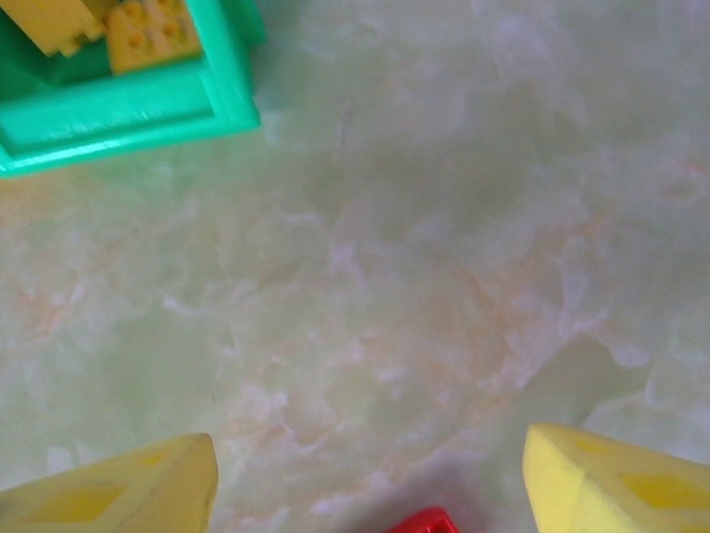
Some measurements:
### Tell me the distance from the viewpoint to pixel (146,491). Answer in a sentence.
The depth of pixel (146,491) is 2.7 inches.

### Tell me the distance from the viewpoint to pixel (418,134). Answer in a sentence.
The depth of pixel (418,134) is 7.9 inches.

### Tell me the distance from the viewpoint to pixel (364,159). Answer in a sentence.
The depth of pixel (364,159) is 8.0 inches.

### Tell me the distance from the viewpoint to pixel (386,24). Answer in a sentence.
The depth of pixel (386,24) is 8.3 inches.

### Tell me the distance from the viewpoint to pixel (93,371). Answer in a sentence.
The depth of pixel (93,371) is 8.4 inches.

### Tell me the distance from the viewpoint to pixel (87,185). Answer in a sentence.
The depth of pixel (87,185) is 8.9 inches.

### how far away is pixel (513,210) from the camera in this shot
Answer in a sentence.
From the lens, pixel (513,210) is about 7.5 inches away.

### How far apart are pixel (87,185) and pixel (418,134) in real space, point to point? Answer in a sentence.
From pixel (87,185) to pixel (418,134) it is 6.3 inches.

